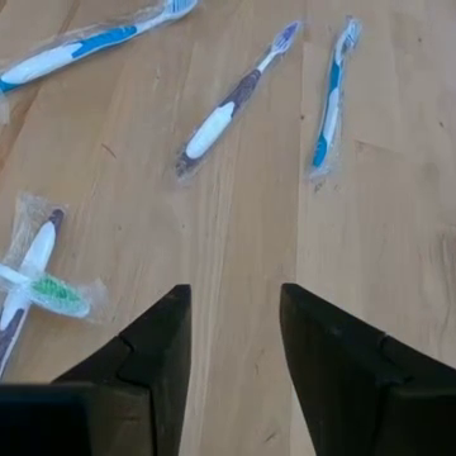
- Is the blue toothbrush near (348, 38) on the left or right of the gripper as seen in the photo?
= right
- How much reach is still needed along the approach axis to get level with the blue toothbrush near (348, 38)? [inches]
= 12.6
